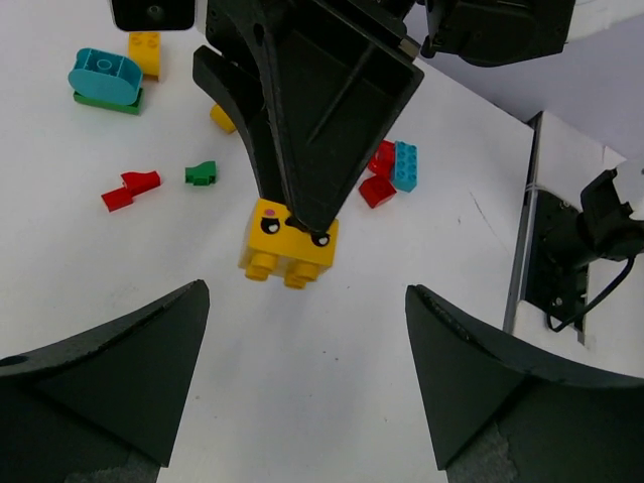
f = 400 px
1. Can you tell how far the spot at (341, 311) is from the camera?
~41.3 cm.
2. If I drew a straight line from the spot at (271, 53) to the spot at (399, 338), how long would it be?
~34.2 cm.
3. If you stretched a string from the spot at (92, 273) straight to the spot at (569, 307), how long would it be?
~55.4 cm.
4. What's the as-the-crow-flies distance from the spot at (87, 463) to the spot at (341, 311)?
~34.5 cm.
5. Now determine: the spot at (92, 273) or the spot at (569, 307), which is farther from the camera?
The spot at (569, 307).
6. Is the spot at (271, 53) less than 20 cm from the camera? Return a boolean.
True
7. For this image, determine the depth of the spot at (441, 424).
~10.7 cm.
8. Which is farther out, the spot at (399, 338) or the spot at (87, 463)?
The spot at (399, 338).
